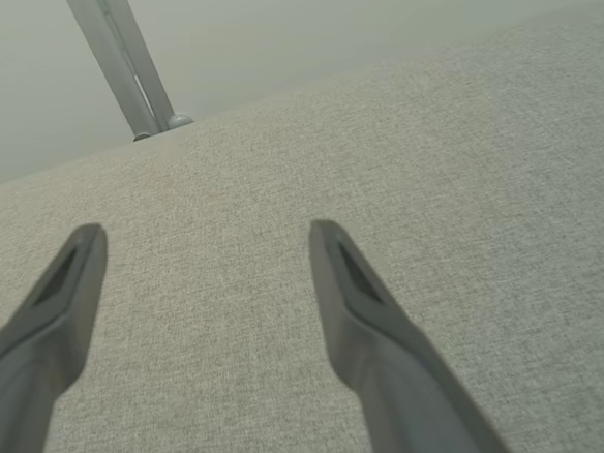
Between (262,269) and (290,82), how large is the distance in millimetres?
485

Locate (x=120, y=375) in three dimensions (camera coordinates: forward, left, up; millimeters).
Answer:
(223, 81, -68)

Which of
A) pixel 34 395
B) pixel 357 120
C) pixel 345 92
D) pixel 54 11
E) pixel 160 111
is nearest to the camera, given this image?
pixel 34 395

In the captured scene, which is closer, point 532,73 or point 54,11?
point 532,73

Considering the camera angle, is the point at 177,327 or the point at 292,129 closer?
the point at 177,327

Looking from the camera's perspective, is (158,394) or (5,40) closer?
(158,394)

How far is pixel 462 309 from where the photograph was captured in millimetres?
224

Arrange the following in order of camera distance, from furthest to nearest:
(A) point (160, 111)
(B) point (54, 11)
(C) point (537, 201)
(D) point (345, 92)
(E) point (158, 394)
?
1. (A) point (160, 111)
2. (B) point (54, 11)
3. (D) point (345, 92)
4. (C) point (537, 201)
5. (E) point (158, 394)

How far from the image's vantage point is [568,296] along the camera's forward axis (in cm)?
22.2

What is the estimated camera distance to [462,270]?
0.239 m

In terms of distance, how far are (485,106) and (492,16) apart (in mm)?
420

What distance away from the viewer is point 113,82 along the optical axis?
0.645 metres

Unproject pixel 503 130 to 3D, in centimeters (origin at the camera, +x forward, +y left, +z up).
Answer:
(31.0, -10.9, 5.4)

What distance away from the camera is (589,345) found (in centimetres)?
20.5

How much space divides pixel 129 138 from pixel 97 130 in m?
0.047

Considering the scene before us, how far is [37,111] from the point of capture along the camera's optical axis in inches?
25.58

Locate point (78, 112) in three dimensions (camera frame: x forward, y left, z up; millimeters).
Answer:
(663, 309, 159)

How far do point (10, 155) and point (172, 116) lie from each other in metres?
0.250

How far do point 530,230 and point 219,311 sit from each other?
0.466 feet

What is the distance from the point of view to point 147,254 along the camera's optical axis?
0.925 feet

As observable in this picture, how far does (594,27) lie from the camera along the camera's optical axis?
1.247ft

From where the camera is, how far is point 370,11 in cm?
65.3

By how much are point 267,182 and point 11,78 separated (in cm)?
50.4
